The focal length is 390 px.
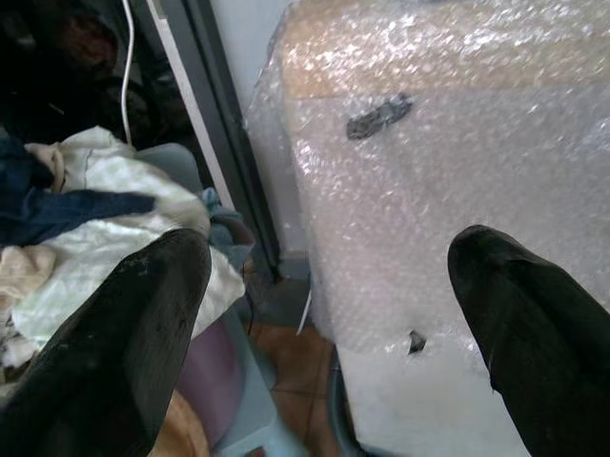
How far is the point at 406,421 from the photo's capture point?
616 millimetres

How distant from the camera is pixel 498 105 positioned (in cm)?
26.4

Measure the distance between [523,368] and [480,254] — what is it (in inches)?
1.03

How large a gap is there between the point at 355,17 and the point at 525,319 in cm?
26.5

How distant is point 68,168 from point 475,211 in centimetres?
49.8

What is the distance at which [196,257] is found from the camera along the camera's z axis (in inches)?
3.77

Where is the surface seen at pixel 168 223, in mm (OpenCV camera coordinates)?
(-155, -5, 430)

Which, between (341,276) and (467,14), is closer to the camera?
(467,14)

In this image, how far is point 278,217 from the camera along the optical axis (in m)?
1.084

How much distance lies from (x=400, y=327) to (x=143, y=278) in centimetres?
40.0

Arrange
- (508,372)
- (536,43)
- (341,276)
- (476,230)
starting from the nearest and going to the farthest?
1. (508,372)
2. (476,230)
3. (536,43)
4. (341,276)

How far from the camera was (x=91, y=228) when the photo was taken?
0.443 meters

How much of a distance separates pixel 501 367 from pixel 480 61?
0.781ft

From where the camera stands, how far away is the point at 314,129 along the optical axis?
0.326 m

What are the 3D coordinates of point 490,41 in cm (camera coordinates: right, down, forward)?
(11.8, -12.1, 25.0)

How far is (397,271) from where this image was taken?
0.379 meters

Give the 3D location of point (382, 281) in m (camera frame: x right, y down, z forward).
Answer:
(0.075, 0.055, 0.395)

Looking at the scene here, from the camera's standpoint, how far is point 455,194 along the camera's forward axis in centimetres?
30.8

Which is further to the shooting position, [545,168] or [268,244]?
[268,244]

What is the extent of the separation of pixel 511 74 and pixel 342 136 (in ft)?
0.414

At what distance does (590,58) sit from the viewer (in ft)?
0.774

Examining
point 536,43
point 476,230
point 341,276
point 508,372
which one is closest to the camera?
point 508,372

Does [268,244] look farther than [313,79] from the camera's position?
Yes
